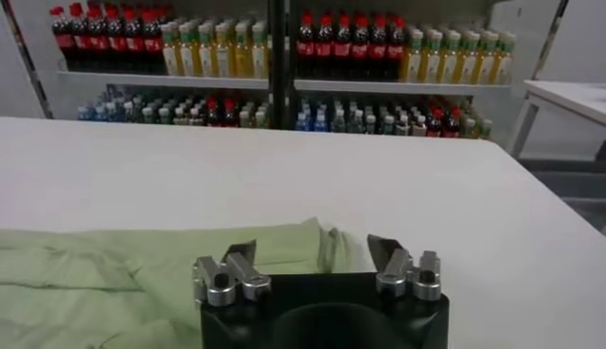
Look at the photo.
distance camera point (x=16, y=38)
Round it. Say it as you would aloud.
One hundred sixteen centimetres
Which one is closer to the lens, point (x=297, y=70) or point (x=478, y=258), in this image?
Point (x=478, y=258)
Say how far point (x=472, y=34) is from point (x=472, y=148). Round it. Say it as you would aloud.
Eighty-six centimetres
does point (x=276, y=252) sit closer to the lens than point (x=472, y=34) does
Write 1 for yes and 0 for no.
1
